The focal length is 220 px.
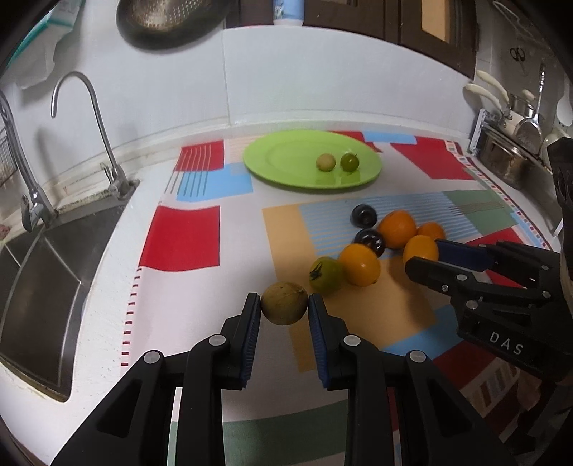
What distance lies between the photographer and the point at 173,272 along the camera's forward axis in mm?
188

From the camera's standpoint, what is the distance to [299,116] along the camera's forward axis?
39.1 cm

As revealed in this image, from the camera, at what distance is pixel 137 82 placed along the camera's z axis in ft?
0.850

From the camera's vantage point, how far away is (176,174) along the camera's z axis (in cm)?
30.2

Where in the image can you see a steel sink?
(43, 272)

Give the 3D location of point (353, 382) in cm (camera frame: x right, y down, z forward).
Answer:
(2.3, 4.7, 6.1)

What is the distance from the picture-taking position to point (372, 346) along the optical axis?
2.79 inches

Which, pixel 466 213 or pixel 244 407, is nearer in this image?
pixel 244 407

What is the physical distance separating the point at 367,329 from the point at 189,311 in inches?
5.59

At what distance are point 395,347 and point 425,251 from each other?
0.251 ft

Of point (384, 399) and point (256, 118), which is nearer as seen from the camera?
point (384, 399)

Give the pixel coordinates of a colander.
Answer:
(168,21)

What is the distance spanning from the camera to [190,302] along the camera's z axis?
168 millimetres

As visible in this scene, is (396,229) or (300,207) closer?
(396,229)

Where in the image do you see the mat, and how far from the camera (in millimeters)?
[186,236], 220 millimeters

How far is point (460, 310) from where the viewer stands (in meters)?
0.081

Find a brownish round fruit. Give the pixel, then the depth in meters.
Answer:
(284,303), 0.108 meters

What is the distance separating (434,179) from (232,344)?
41.0 centimetres

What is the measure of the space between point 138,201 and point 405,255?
0.357 meters

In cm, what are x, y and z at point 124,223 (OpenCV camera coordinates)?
(-22.4, -2.8, 24.8)

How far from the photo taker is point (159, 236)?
0.688 ft
